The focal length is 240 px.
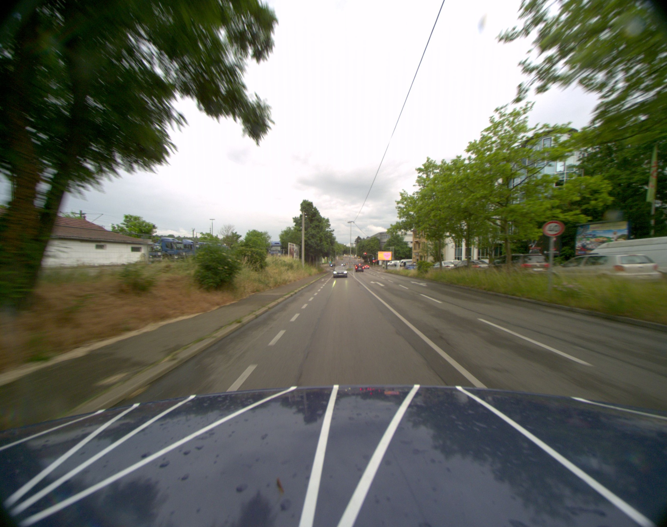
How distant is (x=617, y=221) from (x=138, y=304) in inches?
1189

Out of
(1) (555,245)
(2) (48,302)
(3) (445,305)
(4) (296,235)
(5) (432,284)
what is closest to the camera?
(2) (48,302)

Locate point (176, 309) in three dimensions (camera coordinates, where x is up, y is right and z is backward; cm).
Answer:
(-139, -473, -727)

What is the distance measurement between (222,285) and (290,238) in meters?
33.5

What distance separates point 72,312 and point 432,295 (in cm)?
1345

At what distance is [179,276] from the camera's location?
11014mm

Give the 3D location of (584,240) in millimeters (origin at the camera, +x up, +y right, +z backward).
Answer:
(2027, 21686, -20354)

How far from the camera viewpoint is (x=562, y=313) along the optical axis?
26.0 feet

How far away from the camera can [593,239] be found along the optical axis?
64.4 feet

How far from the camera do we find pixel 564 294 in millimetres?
8462

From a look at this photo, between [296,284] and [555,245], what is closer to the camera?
[296,284]

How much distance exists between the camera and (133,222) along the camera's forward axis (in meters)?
33.7

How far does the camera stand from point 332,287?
17946 mm

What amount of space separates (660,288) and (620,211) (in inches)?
677

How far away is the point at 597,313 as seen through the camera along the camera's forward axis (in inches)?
276

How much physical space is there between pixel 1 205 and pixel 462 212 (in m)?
16.5

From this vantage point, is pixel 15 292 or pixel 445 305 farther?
pixel 445 305

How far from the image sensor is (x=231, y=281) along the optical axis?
33.9 ft

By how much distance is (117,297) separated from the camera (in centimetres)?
648

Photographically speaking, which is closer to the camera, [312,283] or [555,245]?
[312,283]

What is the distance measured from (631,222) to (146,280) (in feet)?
98.3

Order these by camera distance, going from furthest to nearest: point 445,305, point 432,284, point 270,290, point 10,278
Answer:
1. point 432,284
2. point 270,290
3. point 445,305
4. point 10,278

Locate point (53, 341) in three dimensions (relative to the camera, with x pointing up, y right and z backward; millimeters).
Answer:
(-1330, -4801, -4158)
